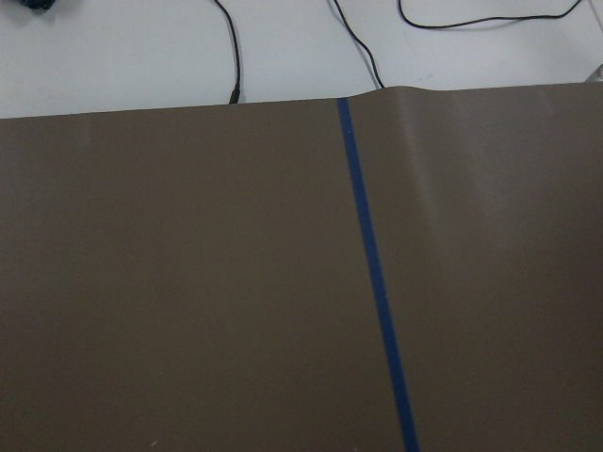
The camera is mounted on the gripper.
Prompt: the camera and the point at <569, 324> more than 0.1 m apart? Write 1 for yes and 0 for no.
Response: 1

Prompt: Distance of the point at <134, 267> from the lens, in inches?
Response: 14.6 in

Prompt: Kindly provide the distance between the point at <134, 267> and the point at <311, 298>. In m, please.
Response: 0.152 m

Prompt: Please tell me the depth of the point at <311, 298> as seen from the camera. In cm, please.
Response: 36.1 cm

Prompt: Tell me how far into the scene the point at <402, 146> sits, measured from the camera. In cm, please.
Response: 40.3 cm

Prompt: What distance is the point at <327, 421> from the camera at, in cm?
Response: 33.3 cm

